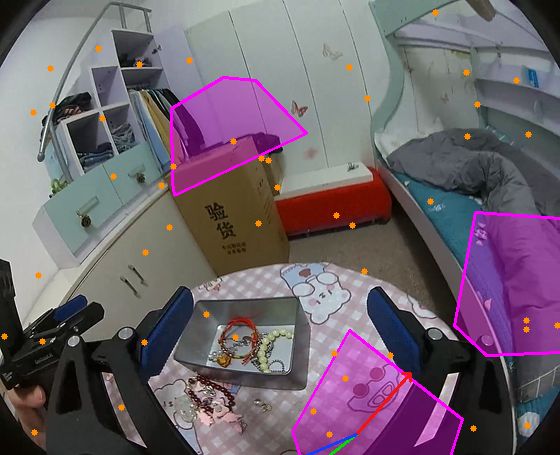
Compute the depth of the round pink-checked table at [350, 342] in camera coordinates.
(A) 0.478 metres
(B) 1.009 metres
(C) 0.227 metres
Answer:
(C) 0.227 metres
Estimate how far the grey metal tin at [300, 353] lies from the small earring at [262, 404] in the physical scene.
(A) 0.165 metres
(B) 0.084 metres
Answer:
(B) 0.084 metres
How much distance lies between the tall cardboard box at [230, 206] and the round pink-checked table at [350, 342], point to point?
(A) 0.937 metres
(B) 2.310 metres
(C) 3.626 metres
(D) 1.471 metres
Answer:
(A) 0.937 metres
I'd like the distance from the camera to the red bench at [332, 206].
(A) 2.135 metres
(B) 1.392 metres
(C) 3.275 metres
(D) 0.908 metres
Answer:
(B) 1.392 metres
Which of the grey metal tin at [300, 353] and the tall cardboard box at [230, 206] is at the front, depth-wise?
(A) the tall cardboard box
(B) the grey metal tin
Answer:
(B) the grey metal tin
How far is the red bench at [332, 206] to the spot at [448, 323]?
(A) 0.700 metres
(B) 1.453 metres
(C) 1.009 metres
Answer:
(C) 1.009 metres
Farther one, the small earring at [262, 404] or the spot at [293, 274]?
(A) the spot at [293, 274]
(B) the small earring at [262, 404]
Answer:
(A) the spot at [293, 274]
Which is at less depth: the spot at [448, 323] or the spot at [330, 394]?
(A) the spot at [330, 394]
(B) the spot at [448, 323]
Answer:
(A) the spot at [330, 394]
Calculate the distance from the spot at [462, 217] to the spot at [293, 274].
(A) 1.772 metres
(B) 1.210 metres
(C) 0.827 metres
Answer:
(C) 0.827 metres
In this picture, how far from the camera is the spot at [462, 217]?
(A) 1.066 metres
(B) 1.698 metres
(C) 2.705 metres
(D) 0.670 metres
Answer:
(D) 0.670 metres
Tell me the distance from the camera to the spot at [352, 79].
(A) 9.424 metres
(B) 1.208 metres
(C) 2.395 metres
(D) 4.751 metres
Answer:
(B) 1.208 metres
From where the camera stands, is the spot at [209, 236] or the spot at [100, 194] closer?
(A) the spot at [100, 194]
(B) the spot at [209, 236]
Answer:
(A) the spot at [100, 194]
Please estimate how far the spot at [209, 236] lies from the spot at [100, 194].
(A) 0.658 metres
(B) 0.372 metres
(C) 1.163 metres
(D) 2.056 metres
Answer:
(A) 0.658 metres
